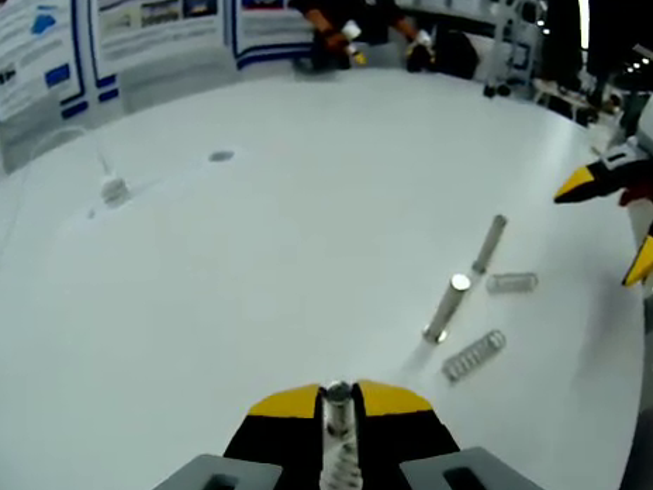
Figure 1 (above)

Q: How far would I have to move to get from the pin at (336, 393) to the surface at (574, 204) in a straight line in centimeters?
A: approx. 48.6 centimeters
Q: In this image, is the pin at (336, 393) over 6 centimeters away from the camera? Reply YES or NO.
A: YES
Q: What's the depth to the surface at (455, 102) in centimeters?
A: approx. 80.5 centimeters
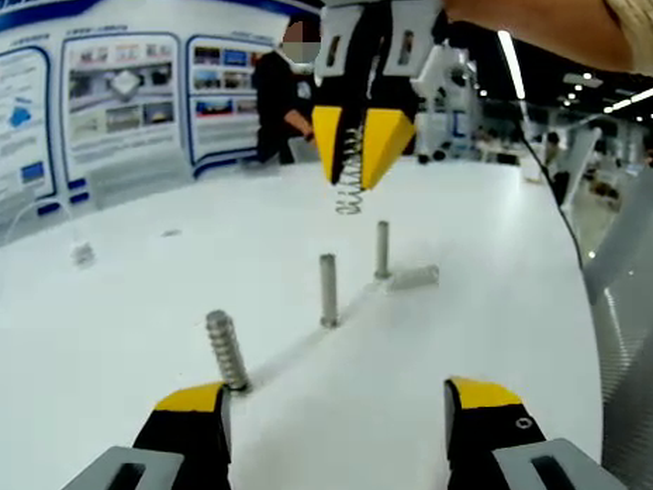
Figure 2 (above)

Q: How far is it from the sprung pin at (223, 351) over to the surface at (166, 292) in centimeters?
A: approx. 17.6 centimeters
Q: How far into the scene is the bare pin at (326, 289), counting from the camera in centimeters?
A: approx. 21.5 centimeters
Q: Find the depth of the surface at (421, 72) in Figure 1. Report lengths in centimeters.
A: approx. 135.1 centimeters
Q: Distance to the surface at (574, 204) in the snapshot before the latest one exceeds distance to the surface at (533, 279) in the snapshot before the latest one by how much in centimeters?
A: approx. 13.6 centimeters
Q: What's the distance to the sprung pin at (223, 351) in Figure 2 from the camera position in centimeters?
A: approx. 14.8 centimeters
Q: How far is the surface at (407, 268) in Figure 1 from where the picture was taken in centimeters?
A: approx. 25.0 centimeters
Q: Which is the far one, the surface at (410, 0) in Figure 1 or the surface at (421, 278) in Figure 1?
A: the surface at (410, 0) in Figure 1
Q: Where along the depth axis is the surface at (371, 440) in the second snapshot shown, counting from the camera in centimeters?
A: approx. 13.0 centimeters
